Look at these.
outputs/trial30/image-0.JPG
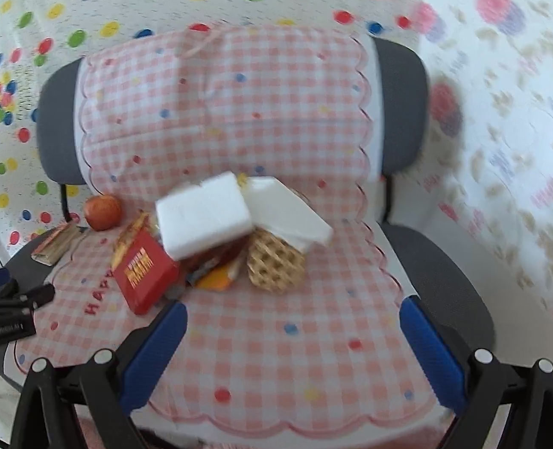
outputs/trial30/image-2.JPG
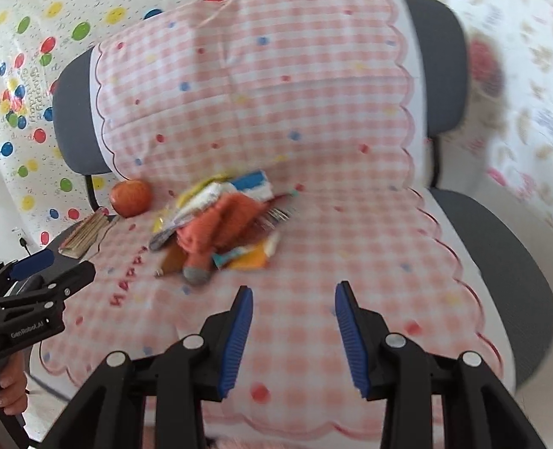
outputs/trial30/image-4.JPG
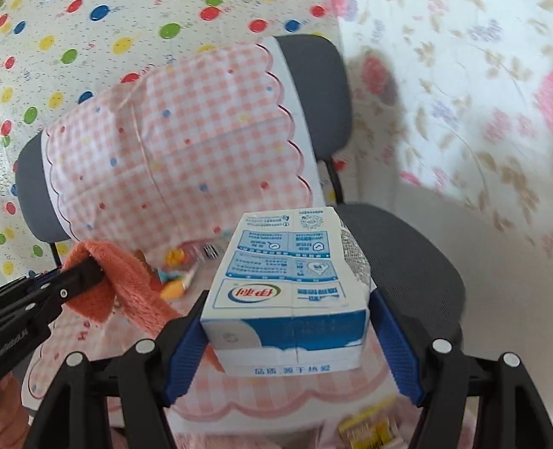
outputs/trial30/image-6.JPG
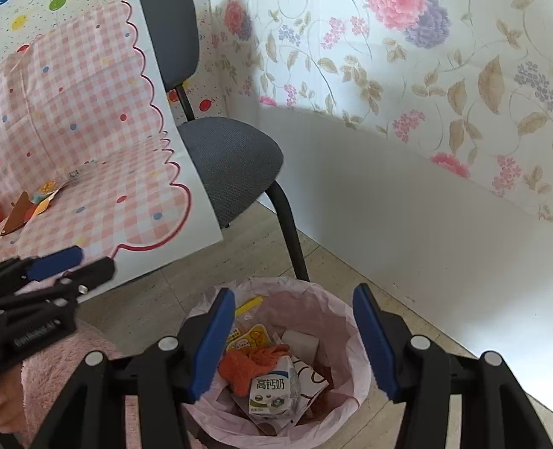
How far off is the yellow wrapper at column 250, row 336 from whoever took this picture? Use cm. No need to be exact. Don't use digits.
Forty-two centimetres
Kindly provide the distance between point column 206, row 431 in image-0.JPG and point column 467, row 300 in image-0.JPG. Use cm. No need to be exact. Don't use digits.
Thirty-six centimetres
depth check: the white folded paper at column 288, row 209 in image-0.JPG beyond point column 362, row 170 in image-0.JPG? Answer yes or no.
No
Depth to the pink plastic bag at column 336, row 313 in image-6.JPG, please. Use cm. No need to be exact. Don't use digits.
Thirty-six centimetres
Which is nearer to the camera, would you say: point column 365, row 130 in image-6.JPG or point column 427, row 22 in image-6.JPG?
Point column 427, row 22 in image-6.JPG
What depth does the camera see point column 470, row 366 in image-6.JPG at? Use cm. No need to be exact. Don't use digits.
Six centimetres
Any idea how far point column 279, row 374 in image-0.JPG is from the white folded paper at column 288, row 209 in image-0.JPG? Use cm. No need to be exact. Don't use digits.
Twenty centimetres
